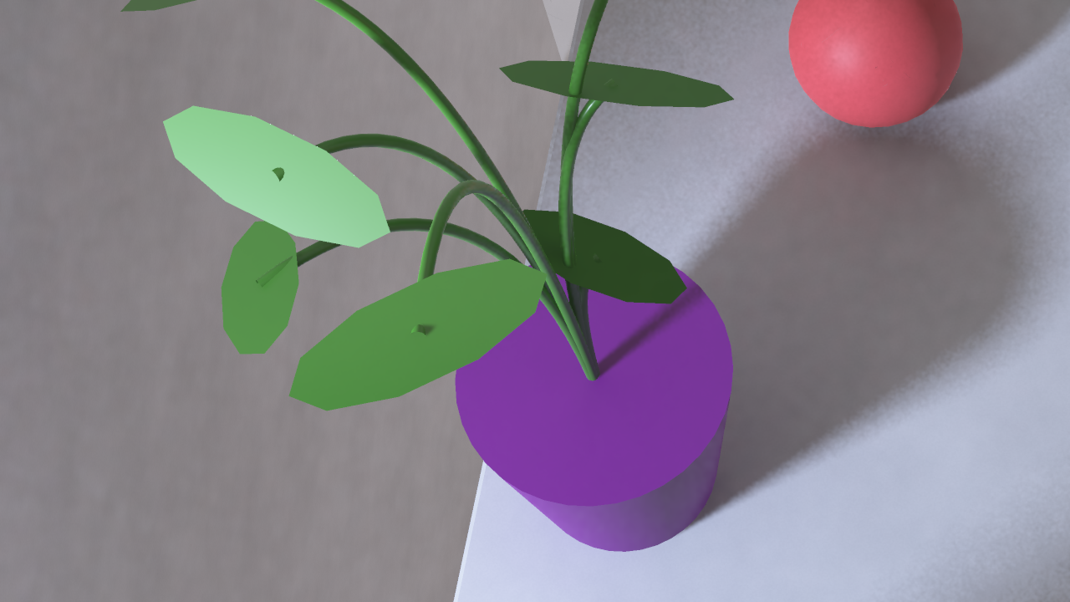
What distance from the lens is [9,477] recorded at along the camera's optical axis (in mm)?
1387

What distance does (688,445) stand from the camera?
3.976 feet

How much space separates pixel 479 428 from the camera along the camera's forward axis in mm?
1227

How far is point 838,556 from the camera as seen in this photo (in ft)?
4.205

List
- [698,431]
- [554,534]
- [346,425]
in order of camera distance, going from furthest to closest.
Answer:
[346,425] > [554,534] > [698,431]

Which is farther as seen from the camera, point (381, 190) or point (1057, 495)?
point (381, 190)

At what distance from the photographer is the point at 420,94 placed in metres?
1.948

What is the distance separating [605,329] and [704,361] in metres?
0.038

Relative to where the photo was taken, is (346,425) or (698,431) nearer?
(698,431)

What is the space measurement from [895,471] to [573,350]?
158mm

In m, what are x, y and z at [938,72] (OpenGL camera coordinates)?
(0.152, 0.086, -1.306)

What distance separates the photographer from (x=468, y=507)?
2.181 metres

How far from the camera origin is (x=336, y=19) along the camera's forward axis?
5.793 ft

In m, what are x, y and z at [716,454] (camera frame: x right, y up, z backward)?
(0.066, -0.056, -1.253)

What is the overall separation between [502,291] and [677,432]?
0.300 meters

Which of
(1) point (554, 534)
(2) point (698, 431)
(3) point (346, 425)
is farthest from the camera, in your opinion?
(3) point (346, 425)

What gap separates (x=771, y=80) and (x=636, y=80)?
0.301m

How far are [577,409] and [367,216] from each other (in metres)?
0.265

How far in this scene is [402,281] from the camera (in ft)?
6.418

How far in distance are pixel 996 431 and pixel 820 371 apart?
0.232 feet

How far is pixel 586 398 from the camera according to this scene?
1.225 metres

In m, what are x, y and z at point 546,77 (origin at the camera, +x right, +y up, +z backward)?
(0.004, 0.069, -1.074)
